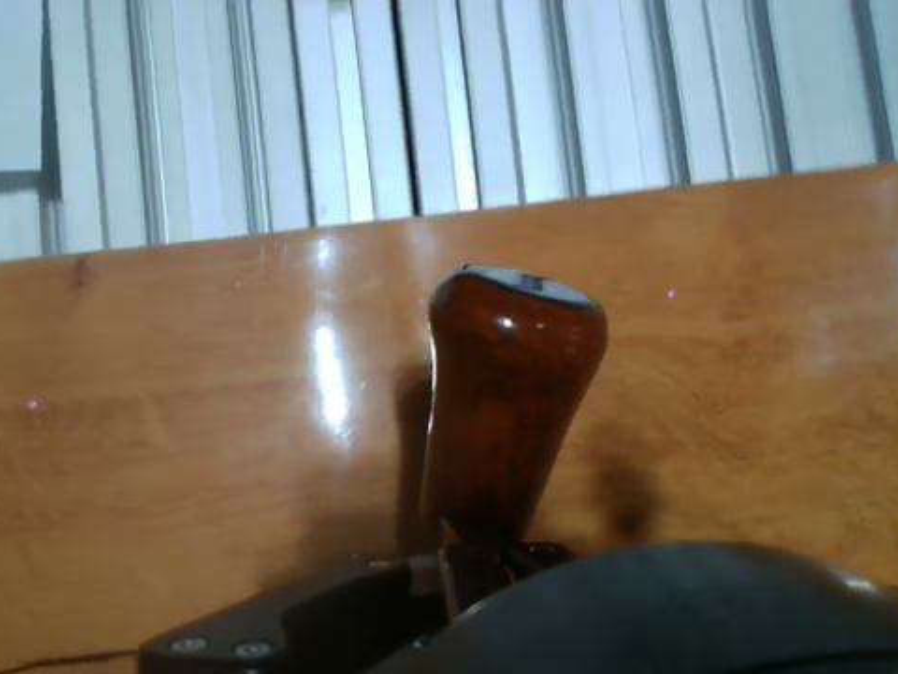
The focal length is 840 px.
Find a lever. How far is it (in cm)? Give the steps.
Position in the image: (519, 336)
Opposite edges: (433, 402), (575, 409)
Apparent size = √((575 - 433)² + (409 - 402)²) = 142 px
Actual size ≈ 3.1 cm
Distance from the camera = focal length · actual size / apparent size = 840 · 3.1 / 142 = 18.3 cm
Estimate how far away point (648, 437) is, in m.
0.356
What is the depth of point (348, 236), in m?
0.367
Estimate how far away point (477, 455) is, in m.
0.190
